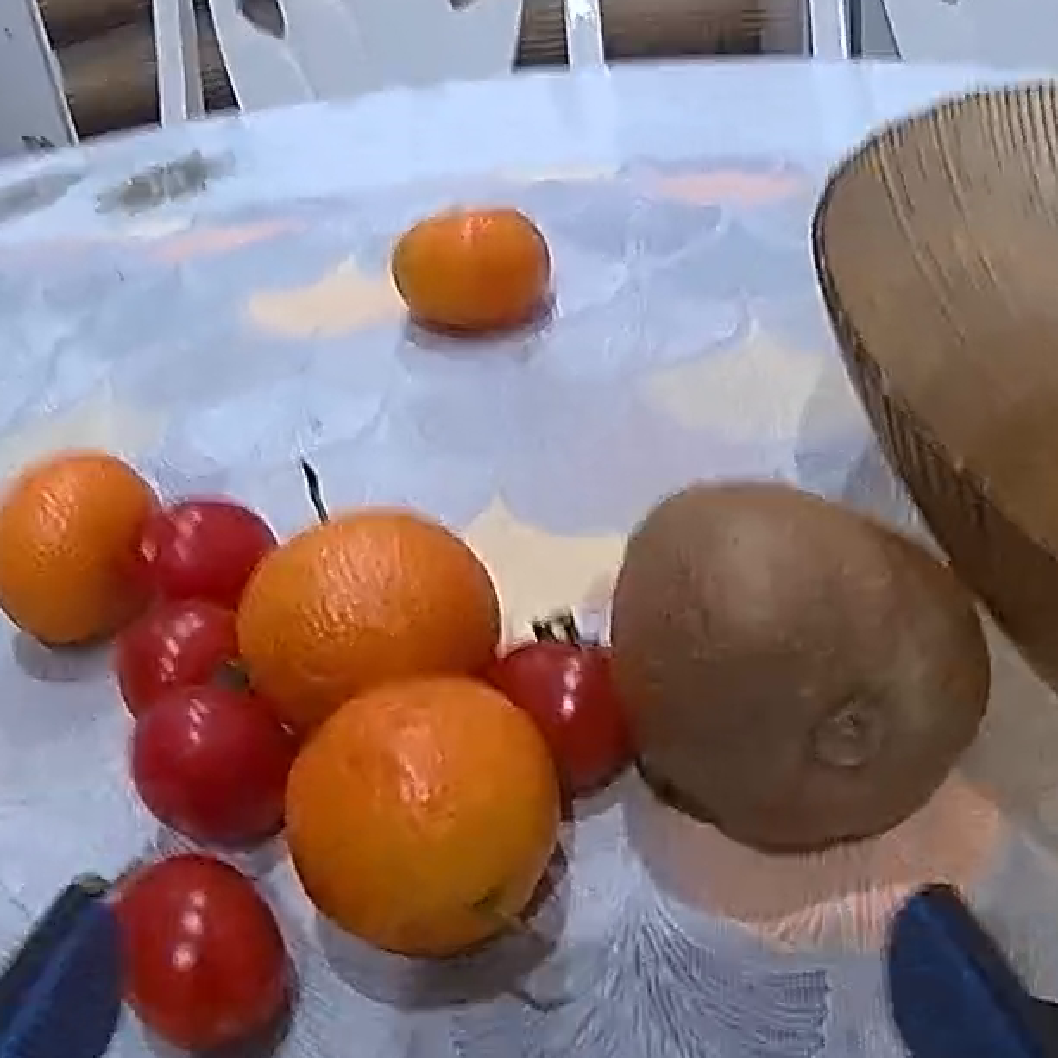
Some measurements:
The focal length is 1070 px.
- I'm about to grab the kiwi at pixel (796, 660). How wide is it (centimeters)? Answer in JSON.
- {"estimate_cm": 5.8}
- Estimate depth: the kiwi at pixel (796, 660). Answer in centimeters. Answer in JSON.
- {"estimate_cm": 13.9}
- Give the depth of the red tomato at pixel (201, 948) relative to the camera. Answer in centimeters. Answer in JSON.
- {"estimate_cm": 14.6}
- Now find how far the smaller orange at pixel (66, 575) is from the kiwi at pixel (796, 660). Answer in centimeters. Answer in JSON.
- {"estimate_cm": 14.8}
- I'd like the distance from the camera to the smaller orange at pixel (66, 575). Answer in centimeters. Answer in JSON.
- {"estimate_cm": 20.9}
